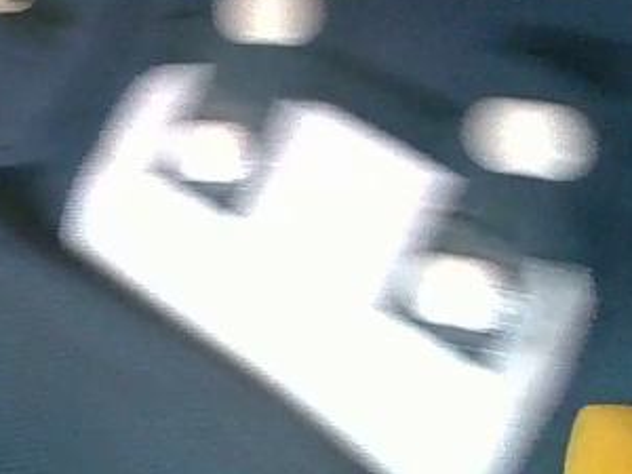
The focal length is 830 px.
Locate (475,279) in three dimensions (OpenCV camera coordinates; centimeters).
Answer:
(3.0, 0.8, 16.6)

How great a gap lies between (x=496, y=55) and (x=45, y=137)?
110mm

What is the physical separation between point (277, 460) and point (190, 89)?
0.268ft

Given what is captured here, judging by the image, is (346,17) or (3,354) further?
(3,354)

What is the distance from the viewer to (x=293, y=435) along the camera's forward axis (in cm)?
17.9

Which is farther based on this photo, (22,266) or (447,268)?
(22,266)

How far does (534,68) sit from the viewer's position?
0.513 feet

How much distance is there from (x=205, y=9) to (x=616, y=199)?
9.1 centimetres

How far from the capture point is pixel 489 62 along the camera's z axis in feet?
0.523

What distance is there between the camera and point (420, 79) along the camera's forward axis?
16.5cm

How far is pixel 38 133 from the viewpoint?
0.201 meters

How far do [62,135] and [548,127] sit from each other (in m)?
0.112

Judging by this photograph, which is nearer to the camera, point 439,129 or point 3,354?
point 439,129

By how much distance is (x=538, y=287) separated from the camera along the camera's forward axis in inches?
6.40

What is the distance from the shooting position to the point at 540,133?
158 mm

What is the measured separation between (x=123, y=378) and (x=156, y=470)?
0.071 feet

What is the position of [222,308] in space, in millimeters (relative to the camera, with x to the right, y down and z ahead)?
(-21, 16, 185)

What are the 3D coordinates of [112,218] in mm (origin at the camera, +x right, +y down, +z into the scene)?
(-48, -4, 194)

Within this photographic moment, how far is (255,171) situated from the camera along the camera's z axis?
181mm

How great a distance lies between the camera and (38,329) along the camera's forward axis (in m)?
0.200

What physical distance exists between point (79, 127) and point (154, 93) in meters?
0.024
